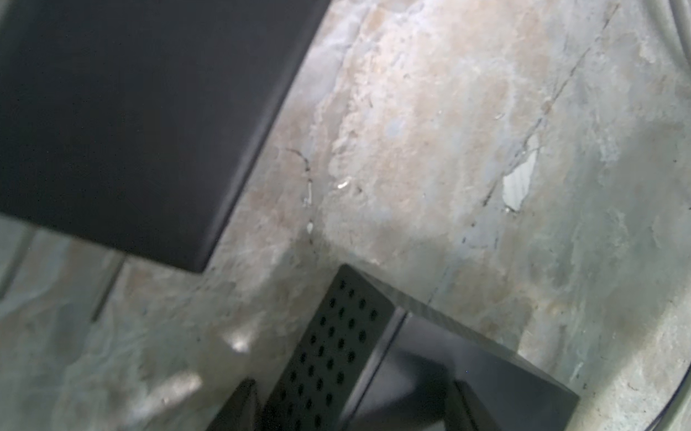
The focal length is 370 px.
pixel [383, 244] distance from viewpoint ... 0.11 metres
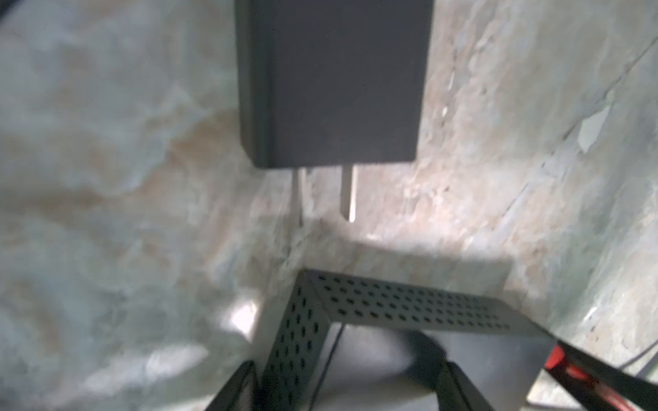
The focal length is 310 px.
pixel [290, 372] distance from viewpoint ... 0.09 metres
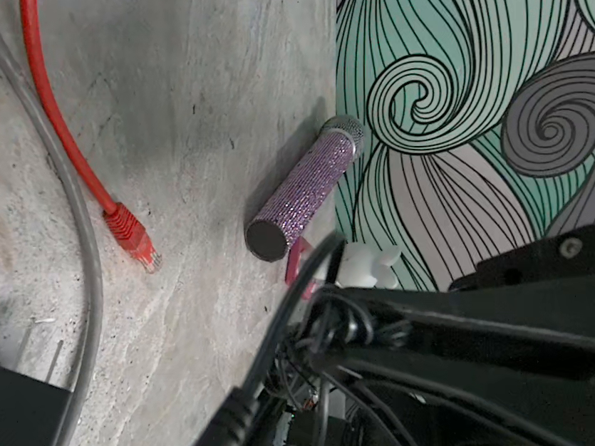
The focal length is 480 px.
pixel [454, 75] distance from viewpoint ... 0.66 metres
